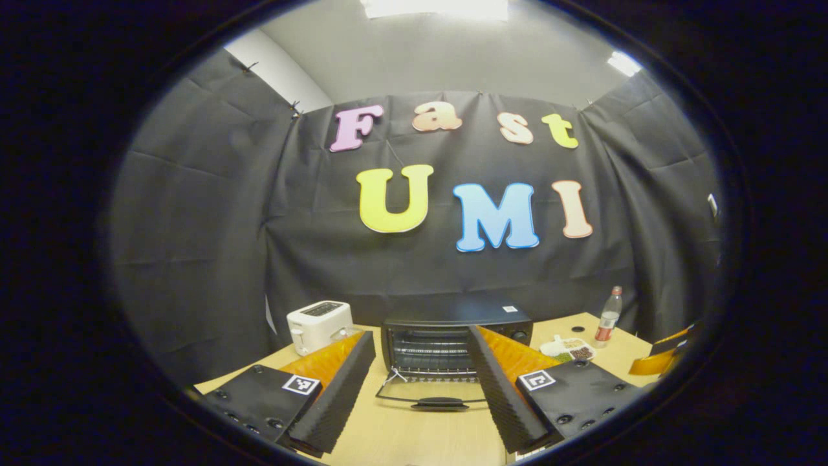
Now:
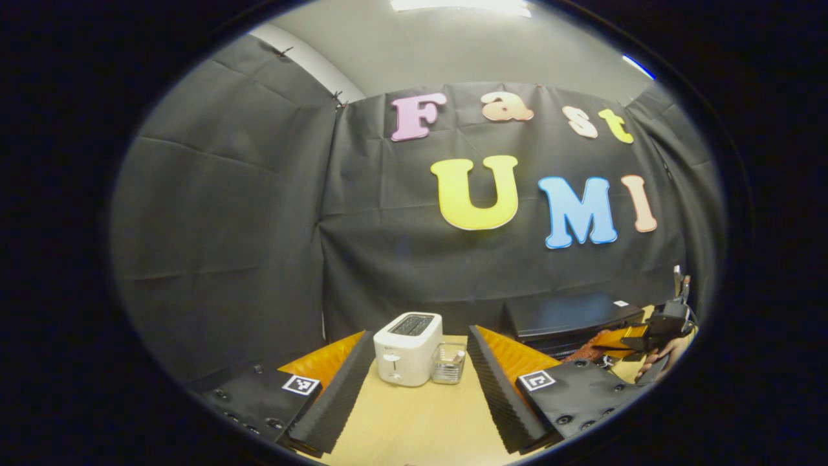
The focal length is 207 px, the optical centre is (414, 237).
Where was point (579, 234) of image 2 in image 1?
[493, 239]
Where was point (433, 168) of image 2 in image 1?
[358, 177]
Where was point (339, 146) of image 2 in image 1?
[287, 155]
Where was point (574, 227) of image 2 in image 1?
[488, 232]
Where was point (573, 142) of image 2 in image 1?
[501, 148]
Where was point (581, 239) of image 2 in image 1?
[495, 244]
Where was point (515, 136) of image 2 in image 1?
[438, 146]
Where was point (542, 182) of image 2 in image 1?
[457, 189]
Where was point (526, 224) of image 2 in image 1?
[440, 228]
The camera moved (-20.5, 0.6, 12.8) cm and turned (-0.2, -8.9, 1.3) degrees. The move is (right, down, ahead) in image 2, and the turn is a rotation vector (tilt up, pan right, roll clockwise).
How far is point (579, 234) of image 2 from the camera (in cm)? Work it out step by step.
Match in image 1: (493, 239)
Lens distortion: too large to triangulate
Depth ≈ 63.7 cm
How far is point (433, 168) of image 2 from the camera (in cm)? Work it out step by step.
Match in image 1: (358, 177)
Lens distortion: too large to triangulate
Depth ≈ 82.1 cm
